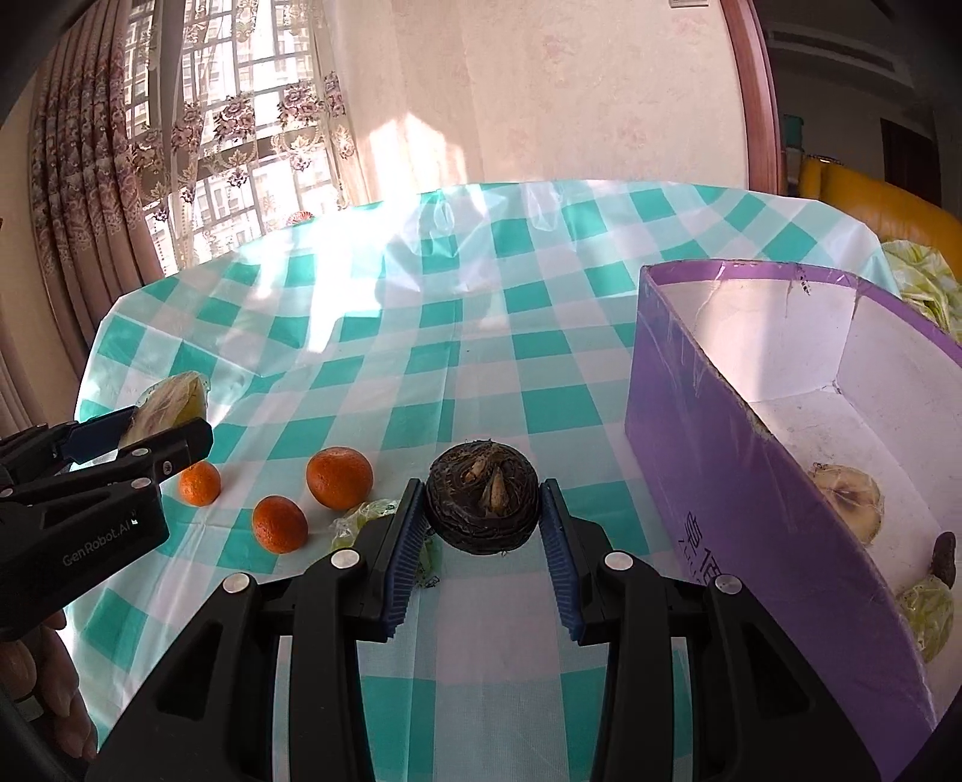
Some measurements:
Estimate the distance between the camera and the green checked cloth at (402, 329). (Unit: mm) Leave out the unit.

465

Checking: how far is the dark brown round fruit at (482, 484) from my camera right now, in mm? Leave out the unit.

109

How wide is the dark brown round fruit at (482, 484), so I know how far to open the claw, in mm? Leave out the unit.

34

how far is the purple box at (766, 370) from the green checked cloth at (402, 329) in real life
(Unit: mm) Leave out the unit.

411

